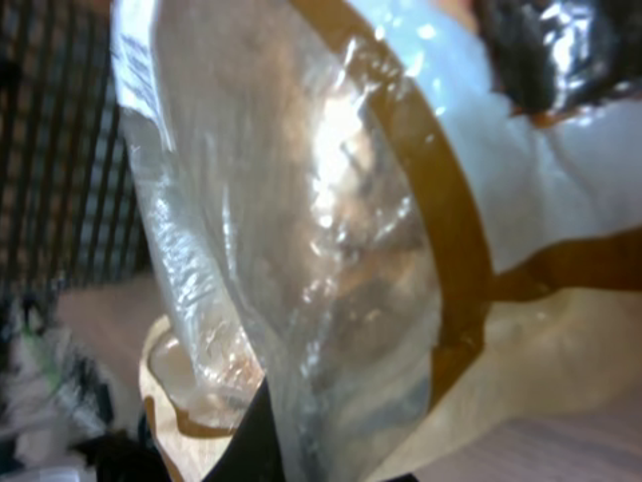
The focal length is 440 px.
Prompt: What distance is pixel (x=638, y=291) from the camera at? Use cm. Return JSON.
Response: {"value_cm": 28.2}

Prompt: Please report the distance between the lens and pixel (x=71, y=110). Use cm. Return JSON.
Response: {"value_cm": 51.6}

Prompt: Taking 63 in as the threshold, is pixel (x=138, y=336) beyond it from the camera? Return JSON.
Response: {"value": false}

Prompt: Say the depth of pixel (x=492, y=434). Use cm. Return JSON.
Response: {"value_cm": 35.0}

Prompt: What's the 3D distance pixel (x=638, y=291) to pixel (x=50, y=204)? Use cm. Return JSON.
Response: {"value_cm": 60.0}

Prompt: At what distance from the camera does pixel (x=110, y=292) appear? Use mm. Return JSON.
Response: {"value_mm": 775}

